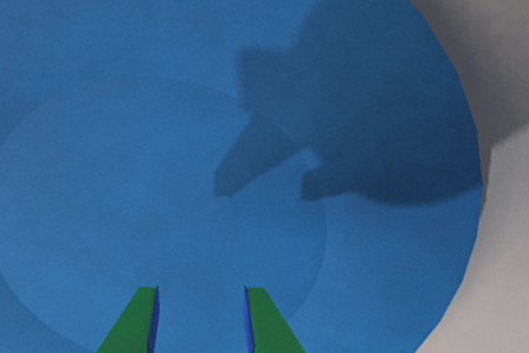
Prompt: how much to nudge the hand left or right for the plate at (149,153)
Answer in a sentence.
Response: Taken left-right from the claw, the plate is located 20 mm left.

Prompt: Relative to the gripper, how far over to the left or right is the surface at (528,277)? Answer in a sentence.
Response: Laterally, the surface at (528,277) lies away from the gripper tips by 145 mm right.

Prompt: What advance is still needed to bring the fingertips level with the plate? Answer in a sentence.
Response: The forward distance from the fingertips along the gripper's axis to the plate is 40 mm.

